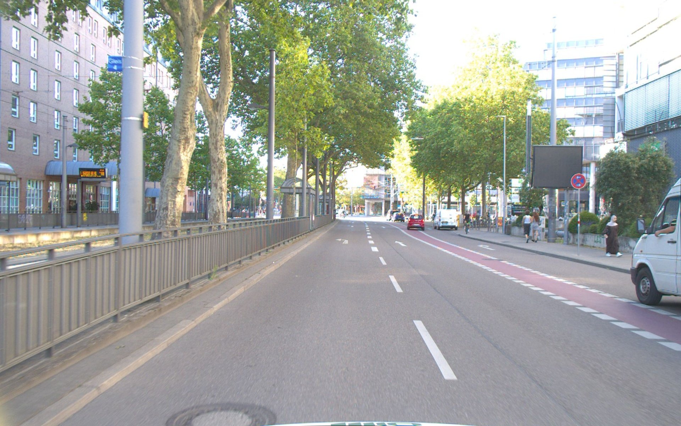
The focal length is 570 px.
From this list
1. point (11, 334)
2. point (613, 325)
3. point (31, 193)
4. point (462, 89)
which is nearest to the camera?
point (11, 334)

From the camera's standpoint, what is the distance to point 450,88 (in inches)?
2599

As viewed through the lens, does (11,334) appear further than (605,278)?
No

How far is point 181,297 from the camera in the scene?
888 cm

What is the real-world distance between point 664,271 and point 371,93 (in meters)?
29.4

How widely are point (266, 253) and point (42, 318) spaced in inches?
519

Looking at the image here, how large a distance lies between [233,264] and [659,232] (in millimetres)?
8463

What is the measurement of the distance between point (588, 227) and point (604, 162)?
4.41 m

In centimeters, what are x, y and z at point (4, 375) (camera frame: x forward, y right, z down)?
(432, -258, 119)

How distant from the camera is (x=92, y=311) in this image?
225 inches

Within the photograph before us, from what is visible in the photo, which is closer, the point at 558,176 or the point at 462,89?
the point at 558,176

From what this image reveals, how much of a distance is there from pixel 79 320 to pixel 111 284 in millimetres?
741

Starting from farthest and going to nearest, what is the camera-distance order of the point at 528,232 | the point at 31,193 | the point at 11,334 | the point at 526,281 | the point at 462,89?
the point at 462,89, the point at 31,193, the point at 528,232, the point at 526,281, the point at 11,334

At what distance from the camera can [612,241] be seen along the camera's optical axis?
2276cm

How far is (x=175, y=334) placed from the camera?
7.00 metres

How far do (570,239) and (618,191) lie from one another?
6.18 m

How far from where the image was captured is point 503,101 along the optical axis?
62.8m

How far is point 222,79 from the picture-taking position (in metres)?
21.9

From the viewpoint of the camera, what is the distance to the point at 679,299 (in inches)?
406

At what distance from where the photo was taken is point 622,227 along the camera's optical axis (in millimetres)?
25551

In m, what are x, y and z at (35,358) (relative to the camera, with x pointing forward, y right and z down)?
(4.71, -2.56, 1.17)

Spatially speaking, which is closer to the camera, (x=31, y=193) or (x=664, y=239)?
(x=664, y=239)

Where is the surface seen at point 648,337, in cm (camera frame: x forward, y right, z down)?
(788, 417, 167)
